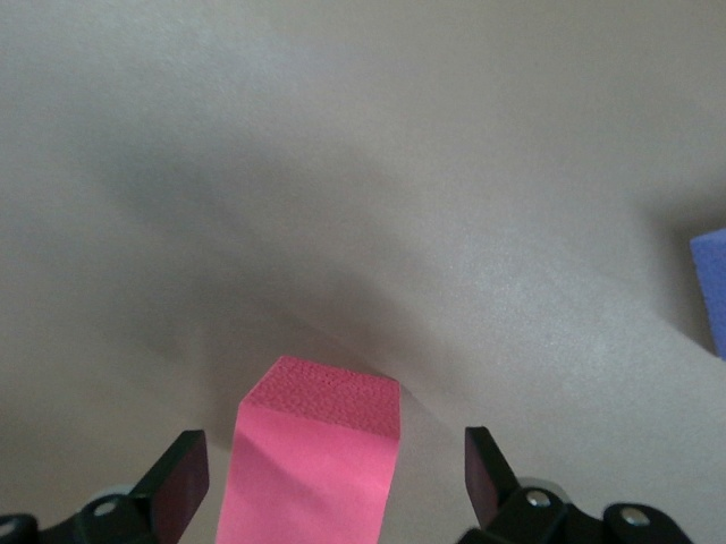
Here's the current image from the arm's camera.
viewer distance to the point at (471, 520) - 0.217 metres
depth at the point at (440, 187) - 0.202 metres
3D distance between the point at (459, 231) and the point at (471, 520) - 0.143 metres
